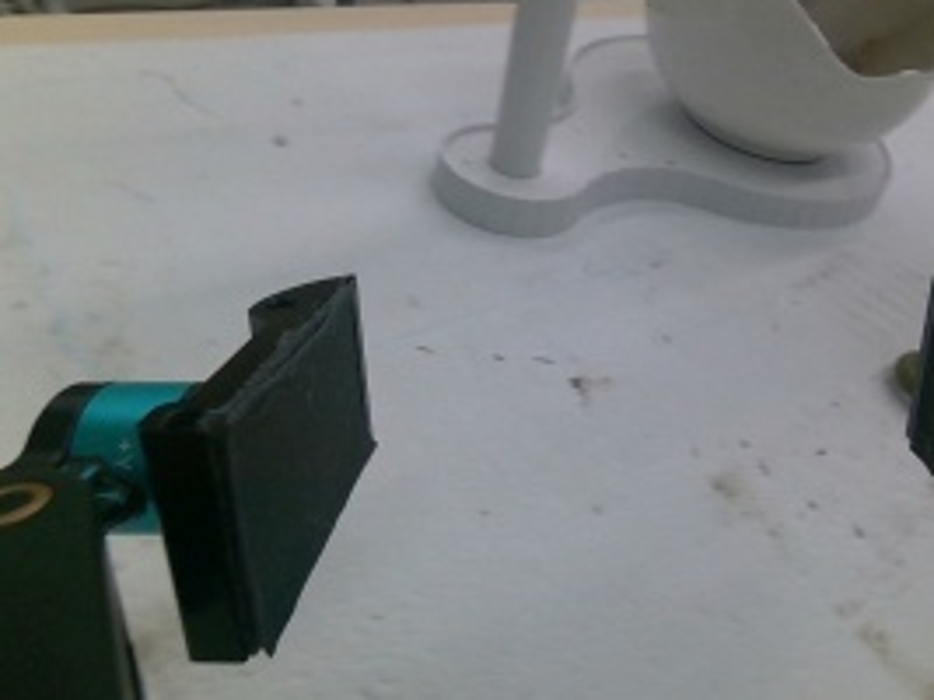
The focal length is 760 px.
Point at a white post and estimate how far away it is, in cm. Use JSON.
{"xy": [529, 61], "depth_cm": 26.0}
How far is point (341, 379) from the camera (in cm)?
9.4
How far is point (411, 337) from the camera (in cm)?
22.5
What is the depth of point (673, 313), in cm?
26.5
